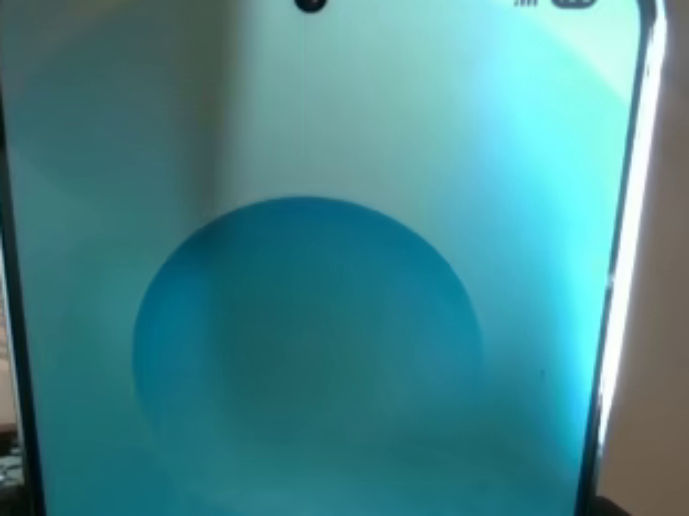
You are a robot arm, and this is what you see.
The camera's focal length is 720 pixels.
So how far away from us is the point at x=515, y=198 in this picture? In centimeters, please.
Maybe 7.9 cm.

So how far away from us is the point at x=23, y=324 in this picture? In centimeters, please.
Maybe 8.2 cm.

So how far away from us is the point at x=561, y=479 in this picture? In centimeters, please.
Maybe 8.9 cm.

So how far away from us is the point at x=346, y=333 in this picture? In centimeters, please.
Maybe 8.3 cm.

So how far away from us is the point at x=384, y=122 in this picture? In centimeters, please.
Maybe 7.6 cm.

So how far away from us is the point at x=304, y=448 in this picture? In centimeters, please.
Maybe 8.7 cm.

